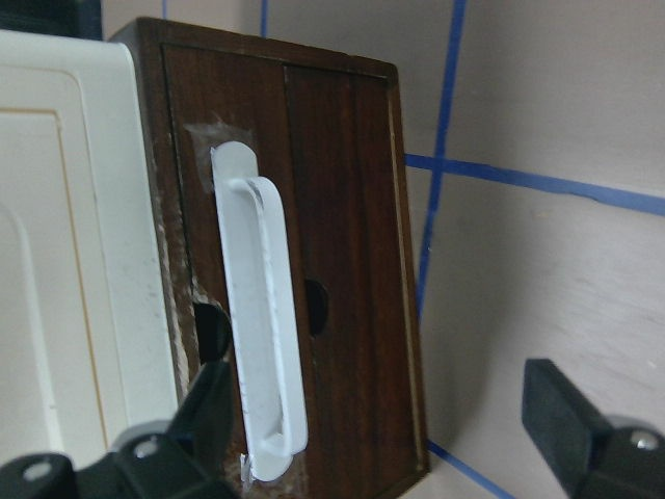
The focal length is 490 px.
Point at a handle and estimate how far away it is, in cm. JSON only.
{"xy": [250, 212], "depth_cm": 28.5}
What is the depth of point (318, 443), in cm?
33.9
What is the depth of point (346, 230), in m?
0.35
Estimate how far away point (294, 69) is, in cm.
32.0
